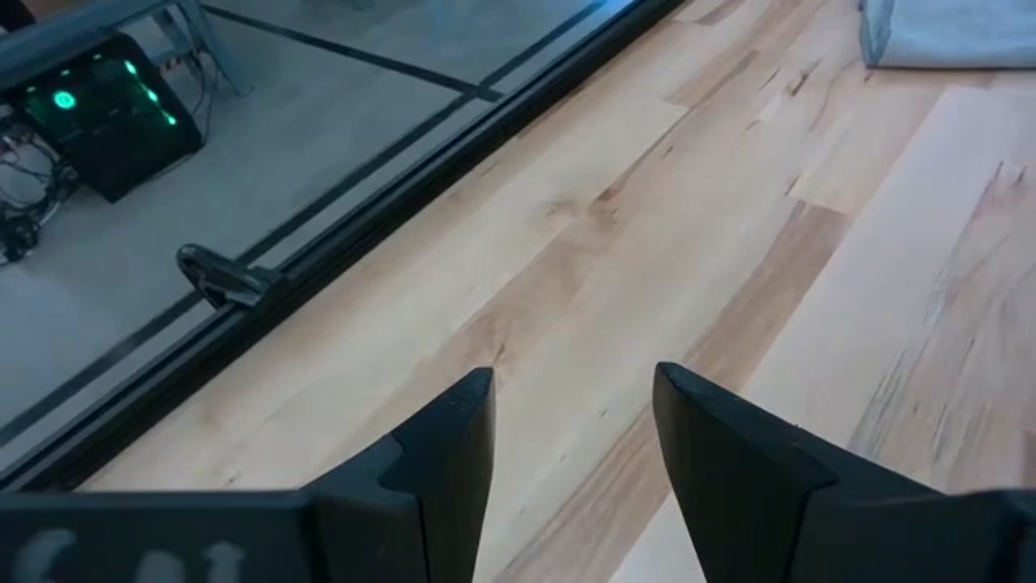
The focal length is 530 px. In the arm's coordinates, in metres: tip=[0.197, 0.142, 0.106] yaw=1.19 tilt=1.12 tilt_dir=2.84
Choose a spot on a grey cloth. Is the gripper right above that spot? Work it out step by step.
Grey cloth: at (918, 33)
Spot straight below the gripper: (600, 565)
Error right in the image ≈ 0.249 m
Error up in the image ≈ 0.316 m
Image right, in the arm's axes = (cos(yaw), sin(yaw)) = (cos(1.19), sin(1.19)) = (0.372, 0.928)
Image up, in the arm's axes = (-sin(yaw), cos(yaw)) = (-0.928, 0.372)
Move = error right × image right + error up × image up = 0.249 × (0.372, 0.928) + 0.316 × (-0.928, 0.372) = (-0.201, 0.349) m
Target = tip + move = (0.197, 0.142) + (-0.201, 0.349) = (-0.004, 0.491) m
Length of the move = √((-0.201)² + 0.349²) = 0.403 m
Lined up (within 0.02 m)? 0.403 ≥ 0.02, so no
